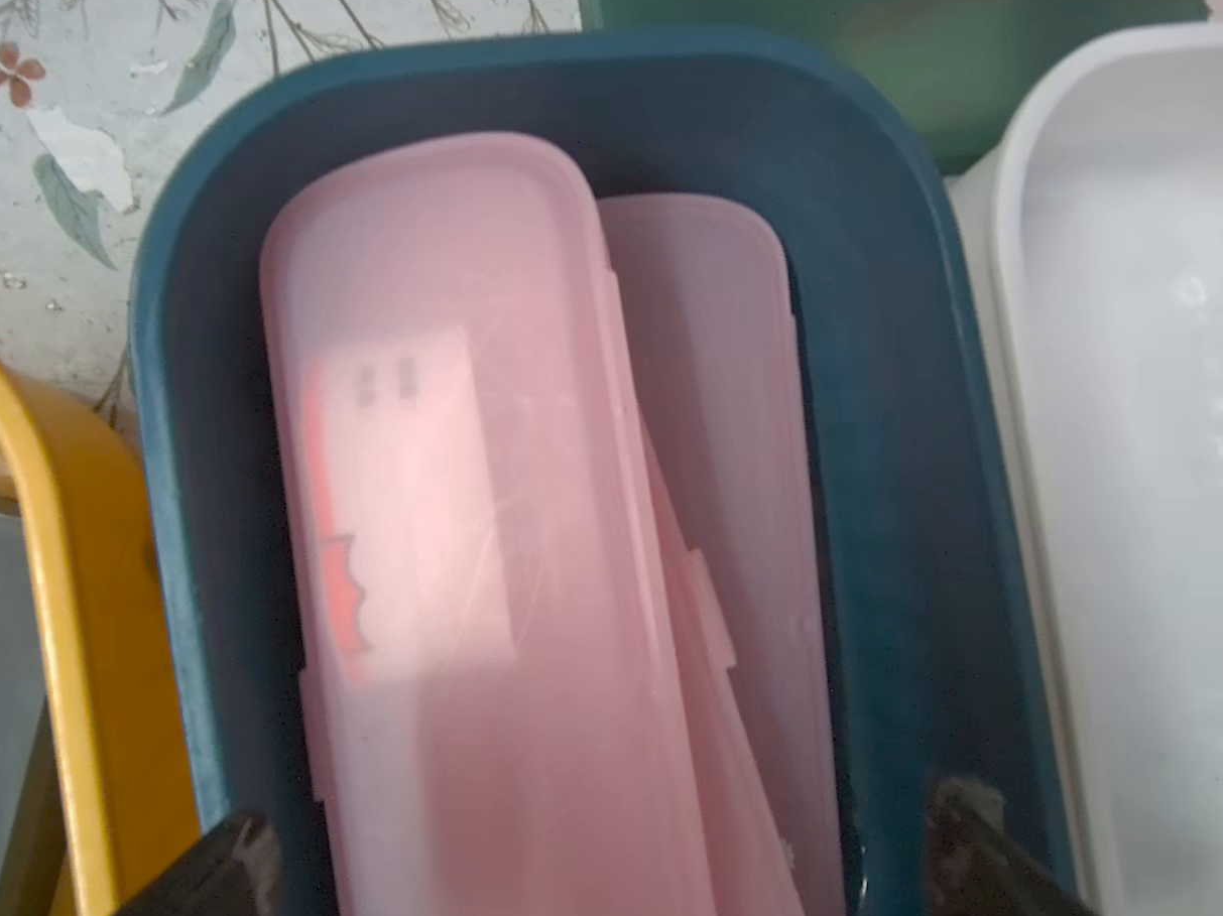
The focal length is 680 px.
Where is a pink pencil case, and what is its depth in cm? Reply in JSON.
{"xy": [492, 698], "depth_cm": 13.4}
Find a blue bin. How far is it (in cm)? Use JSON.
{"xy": [734, 115], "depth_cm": 15.6}
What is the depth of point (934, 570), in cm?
16.5
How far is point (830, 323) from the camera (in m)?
0.186
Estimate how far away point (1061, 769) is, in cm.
15.1
